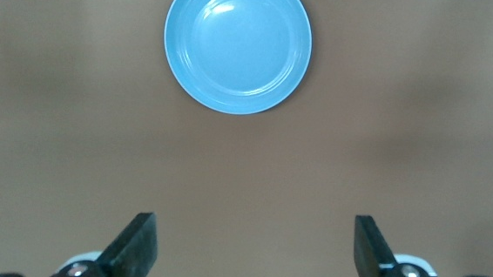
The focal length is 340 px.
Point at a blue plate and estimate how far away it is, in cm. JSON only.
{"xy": [239, 34], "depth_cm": 46.7}
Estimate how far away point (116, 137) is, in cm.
52.0
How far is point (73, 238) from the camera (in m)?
0.566
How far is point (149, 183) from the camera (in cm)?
53.4
